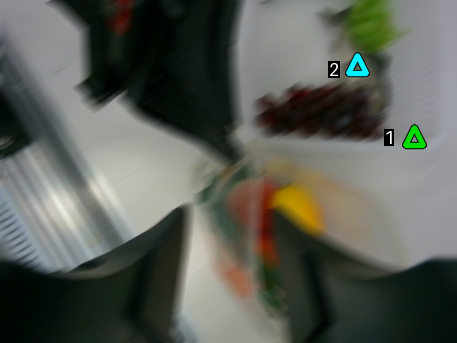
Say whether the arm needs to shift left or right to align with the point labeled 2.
Right.

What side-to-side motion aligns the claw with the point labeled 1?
Right by 24.9 cm.

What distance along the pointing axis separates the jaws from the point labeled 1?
19.7 cm.

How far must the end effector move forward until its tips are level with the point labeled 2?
30.8 cm.

